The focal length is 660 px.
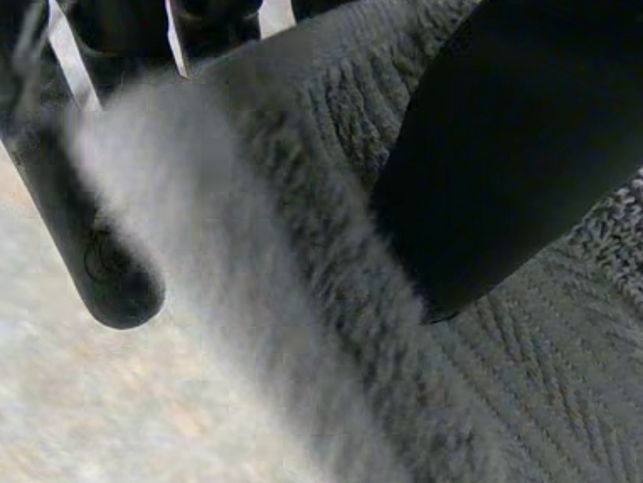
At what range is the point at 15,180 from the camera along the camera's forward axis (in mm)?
631

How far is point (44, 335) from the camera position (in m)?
0.631

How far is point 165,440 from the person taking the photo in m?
0.654

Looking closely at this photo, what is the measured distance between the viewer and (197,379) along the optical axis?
2.178 feet

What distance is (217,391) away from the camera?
669 millimetres

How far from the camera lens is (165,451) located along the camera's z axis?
2.146ft

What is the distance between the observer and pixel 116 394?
645 millimetres

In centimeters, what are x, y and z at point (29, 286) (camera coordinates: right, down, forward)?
(-28.1, 4.4, 62.9)

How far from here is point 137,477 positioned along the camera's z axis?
0.646 meters

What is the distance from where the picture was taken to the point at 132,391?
0.648m
